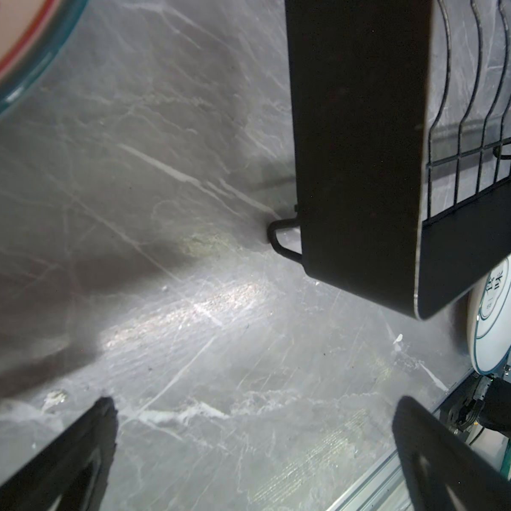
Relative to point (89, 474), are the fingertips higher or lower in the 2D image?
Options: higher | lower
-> higher
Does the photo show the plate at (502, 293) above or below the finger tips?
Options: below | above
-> above
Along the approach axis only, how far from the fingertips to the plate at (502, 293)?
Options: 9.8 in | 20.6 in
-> 9.8 in
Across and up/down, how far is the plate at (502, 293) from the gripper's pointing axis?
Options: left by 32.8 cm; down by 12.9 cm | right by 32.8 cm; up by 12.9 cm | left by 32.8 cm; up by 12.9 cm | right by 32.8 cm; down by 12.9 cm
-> right by 32.8 cm; down by 12.9 cm
